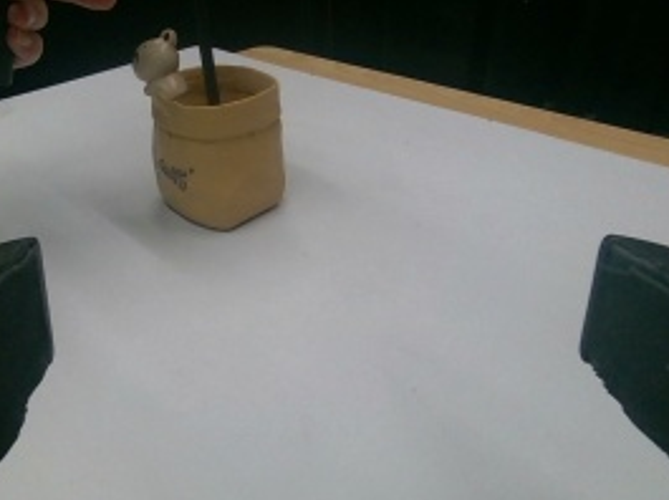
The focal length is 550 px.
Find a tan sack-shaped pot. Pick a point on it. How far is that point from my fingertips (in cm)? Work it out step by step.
Where the fingertips would meet: at (307, 251), depth ≈ 11.2 cm
Tan sack-shaped pot: at (223, 165), depth ≈ 30.5 cm
Ahead = object depth - fingertip depth = 30.5 - 11.2 = 19.3 cm
Right of the fingertips ≈ -3.1 cm
Down from the fingertips ≈ -3.6 cm
Distance = √(ahead² + right² + down²) = √(19.3² + (-3.1)² + (-3.6)²) = 19.9 cm
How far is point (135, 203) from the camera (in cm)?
36.2
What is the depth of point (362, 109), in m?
0.48
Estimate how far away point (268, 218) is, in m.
0.34
